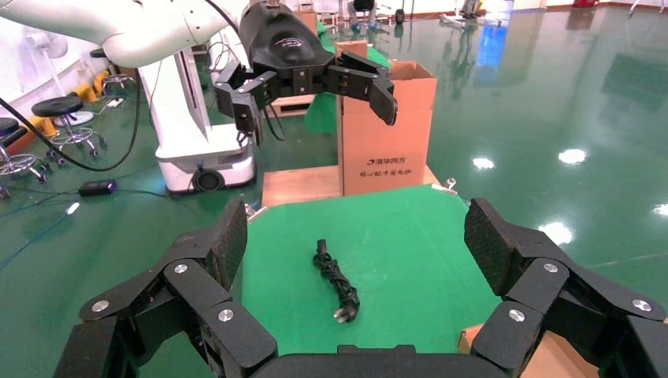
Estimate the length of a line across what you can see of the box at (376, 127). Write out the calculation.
Physical size ≈ 43.0 cm
Opposite edges: (338, 129), (430, 126)
Apparent size = √((430 - 338)² + (129 - 126)²) = 92 px
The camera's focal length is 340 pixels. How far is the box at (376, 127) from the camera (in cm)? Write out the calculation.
Distance from the camera = focal length × physical size / apparent size = 340 × 43.0 / 92 = 158.9 cm
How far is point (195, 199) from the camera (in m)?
2.294
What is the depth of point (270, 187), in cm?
228.5
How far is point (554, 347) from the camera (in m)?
0.555
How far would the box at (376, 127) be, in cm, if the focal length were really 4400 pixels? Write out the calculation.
Distance from the camera = focal length × physical size / apparent size = 4400 × 43.0 / 92 = 2056.5 cm
